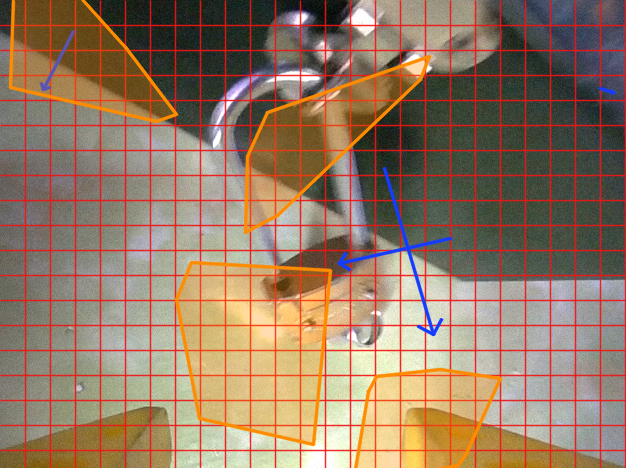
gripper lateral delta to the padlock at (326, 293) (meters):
right 0.009
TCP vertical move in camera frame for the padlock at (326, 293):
up
